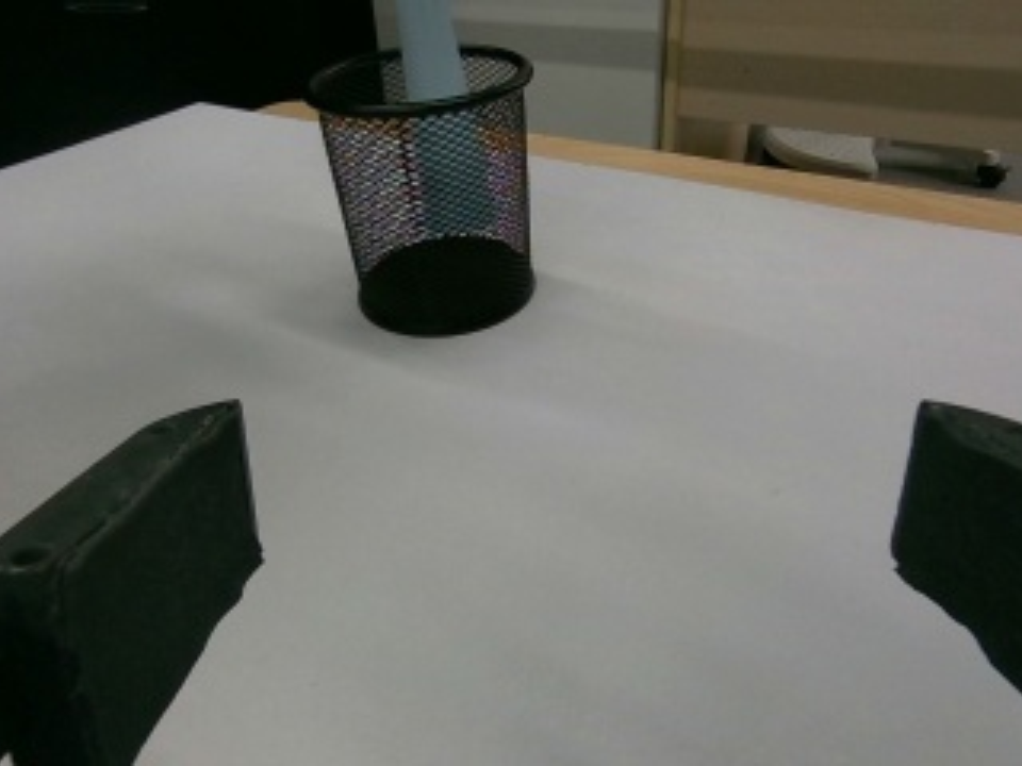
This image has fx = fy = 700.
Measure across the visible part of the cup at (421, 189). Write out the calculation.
Real span: about 7.6 cm
Endpoints: (338, 191), (526, 188)
Apparent span = sqrt((526 - 338)^2 + (191 - 188)^2) = 188 px
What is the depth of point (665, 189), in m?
0.41
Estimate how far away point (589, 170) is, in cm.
44.1
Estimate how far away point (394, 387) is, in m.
0.27
